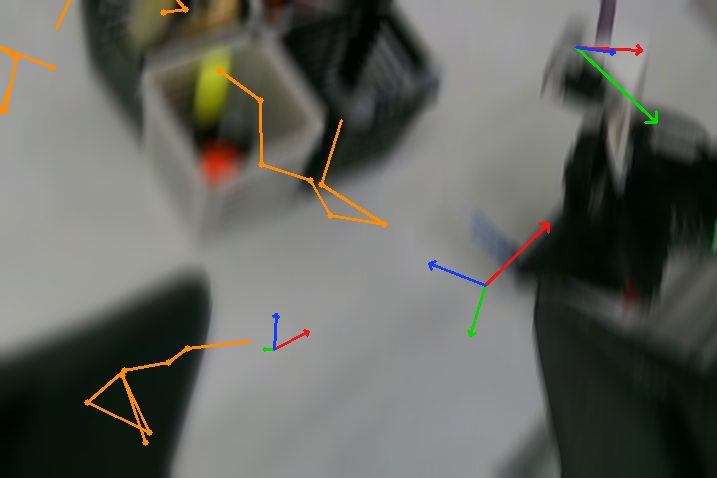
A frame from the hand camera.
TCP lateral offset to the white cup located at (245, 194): left 0.09 m
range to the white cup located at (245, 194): 0.39 m
